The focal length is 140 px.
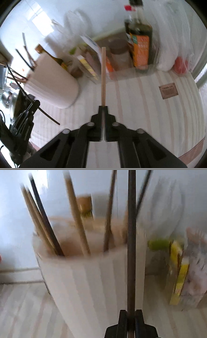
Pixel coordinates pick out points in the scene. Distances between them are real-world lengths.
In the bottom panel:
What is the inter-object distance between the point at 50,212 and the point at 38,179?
0.093m

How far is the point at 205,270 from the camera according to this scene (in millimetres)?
225

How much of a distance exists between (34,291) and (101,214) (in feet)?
0.938

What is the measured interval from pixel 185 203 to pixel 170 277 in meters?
0.183

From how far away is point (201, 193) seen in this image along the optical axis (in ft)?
0.877

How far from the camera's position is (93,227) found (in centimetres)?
19.7

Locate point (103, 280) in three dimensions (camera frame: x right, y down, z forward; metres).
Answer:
(0.000, 0.026, 0.138)

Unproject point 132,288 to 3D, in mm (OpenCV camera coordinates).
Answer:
(21, 25, 100)

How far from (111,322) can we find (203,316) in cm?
22.7

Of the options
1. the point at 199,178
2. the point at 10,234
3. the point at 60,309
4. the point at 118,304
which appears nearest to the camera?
the point at 118,304

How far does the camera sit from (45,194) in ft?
0.998

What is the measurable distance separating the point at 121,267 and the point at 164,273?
24.1cm

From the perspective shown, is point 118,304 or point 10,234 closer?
point 118,304

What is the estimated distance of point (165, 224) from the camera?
30.7cm

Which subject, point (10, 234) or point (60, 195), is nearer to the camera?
point (60, 195)

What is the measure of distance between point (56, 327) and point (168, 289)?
0.887 ft

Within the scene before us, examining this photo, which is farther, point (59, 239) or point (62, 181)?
point (62, 181)

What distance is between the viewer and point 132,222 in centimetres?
9.6

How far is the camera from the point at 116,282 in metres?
0.147

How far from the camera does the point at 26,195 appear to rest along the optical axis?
0.125m

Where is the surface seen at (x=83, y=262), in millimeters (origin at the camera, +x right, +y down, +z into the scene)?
(-17, 7, 124)

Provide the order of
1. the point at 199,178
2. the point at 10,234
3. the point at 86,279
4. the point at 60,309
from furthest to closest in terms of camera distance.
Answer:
the point at 10,234 > the point at 199,178 > the point at 60,309 > the point at 86,279

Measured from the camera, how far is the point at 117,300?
0.523 feet
